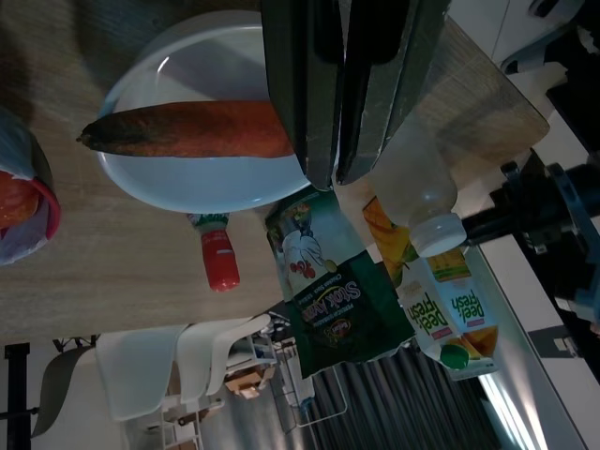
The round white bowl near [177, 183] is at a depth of 25 centimetres.
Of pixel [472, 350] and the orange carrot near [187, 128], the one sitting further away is pixel [472, 350].
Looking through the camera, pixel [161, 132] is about 19 centimetres away.
